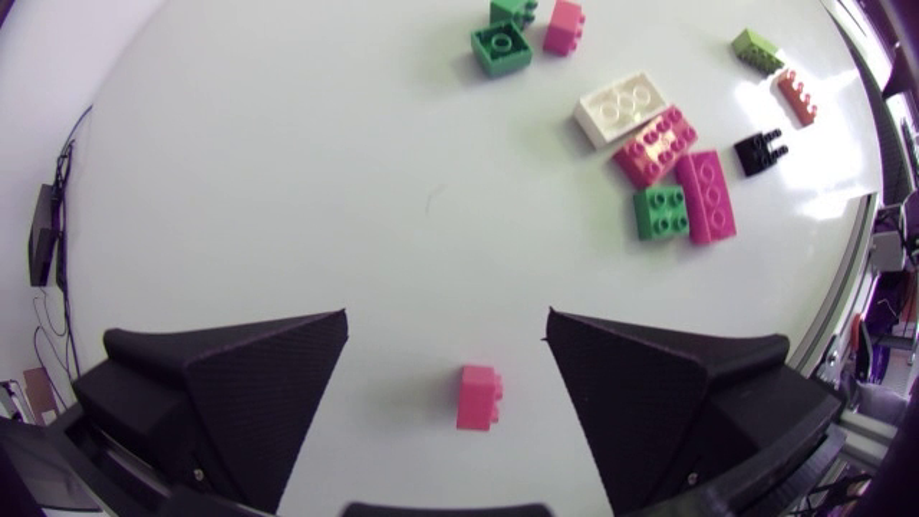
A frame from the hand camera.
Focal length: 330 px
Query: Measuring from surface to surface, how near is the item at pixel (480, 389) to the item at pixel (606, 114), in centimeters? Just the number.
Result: 14.7
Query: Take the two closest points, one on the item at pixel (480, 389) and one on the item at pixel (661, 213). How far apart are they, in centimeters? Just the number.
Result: 12.1
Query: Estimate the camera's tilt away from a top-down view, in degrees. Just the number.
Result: 3
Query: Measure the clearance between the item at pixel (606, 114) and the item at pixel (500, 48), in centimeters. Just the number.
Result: 4.3
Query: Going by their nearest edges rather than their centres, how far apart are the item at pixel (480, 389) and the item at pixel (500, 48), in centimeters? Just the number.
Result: 18.5
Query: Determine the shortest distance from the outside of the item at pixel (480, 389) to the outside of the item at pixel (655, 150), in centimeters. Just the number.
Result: 14.2
